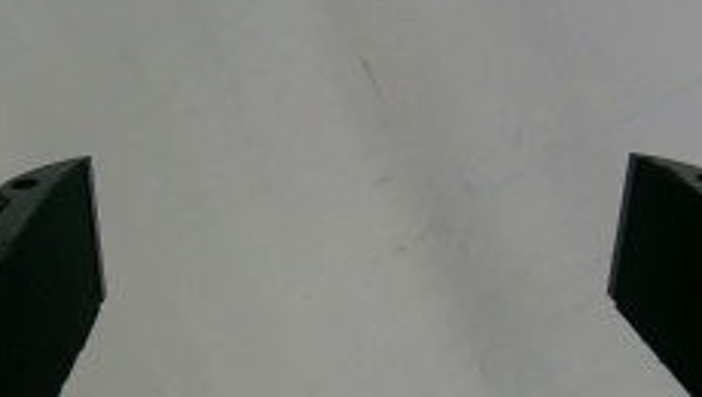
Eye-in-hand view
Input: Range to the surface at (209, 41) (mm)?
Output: 251
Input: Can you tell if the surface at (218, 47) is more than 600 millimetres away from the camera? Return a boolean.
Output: false
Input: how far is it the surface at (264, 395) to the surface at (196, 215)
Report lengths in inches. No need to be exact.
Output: 3
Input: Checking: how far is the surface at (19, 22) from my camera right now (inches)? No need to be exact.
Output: 10
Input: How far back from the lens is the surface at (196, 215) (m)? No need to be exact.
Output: 0.26
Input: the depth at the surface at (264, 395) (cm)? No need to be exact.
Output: 27
